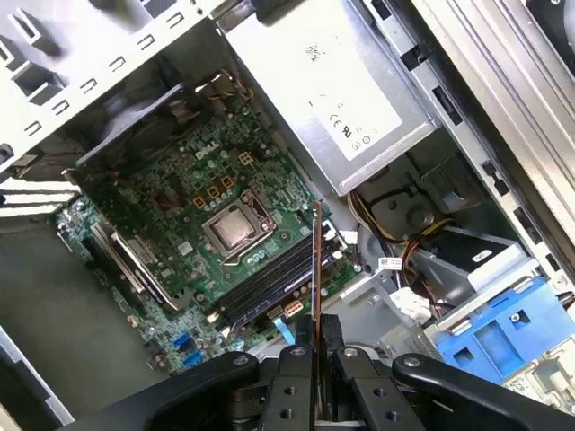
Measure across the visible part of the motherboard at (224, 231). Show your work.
Actual size ≈ 24.7 cm
Endpoints: (104, 285), (310, 194)
Size in pixels = sqrt((310 - 104)^2 + (285 - 194)^2) = 225 px
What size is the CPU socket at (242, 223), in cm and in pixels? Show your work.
Actual size ≈ 6.8 cm
Endpoints: (213, 245), (264, 207)
Size in pixels = sqrt((264 - 213)^2 + (245 - 207)^2) = 64 px
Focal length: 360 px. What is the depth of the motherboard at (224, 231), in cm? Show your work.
Depth = focal length * actual size / size in pixels = 360 * 24.7 / 225 = 39.5 cm
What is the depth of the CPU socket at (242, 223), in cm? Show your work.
Depth = focal length * actual size / size in pixels = 360 * 6.8 / 64 = 38.2 cm
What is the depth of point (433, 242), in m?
0.33
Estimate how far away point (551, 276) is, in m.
0.23
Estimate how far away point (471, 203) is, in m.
0.23
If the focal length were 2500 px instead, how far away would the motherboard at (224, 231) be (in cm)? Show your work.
Depth = focal length * actual size / size in pixels = 2500 * 24.7 / 225 = 274.4 cm
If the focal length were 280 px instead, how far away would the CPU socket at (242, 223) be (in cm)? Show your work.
Depth = focal length * actual size / size in pixels = 280 * 6.8 / 64 = 29.8 cm
